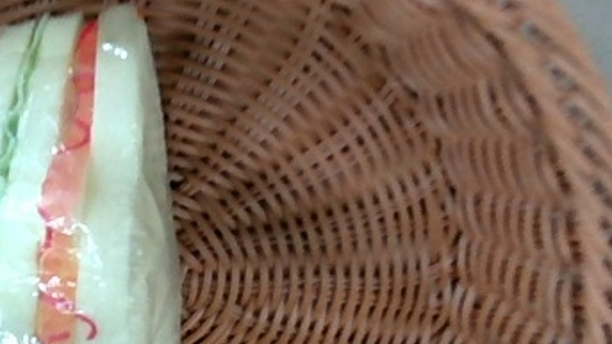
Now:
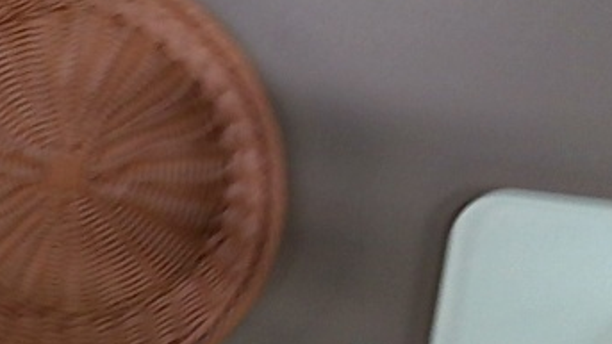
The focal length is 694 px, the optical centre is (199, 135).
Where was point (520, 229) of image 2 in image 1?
out of view
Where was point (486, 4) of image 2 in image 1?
out of view
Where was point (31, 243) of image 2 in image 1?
out of view
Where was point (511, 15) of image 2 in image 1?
out of view
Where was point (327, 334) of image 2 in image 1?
out of view
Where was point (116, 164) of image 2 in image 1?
[225, 277]
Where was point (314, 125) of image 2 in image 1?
hidden
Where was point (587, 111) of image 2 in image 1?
out of view
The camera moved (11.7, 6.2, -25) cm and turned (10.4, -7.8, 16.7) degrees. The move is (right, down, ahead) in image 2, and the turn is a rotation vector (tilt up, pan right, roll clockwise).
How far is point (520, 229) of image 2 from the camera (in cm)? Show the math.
Match in image 1: out of view, so can't triangulate
Estimated depth: about 45.3 cm
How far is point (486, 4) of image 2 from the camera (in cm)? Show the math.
Match in image 1: out of view, so can't triangulate
Estimated depth: about 43.2 cm
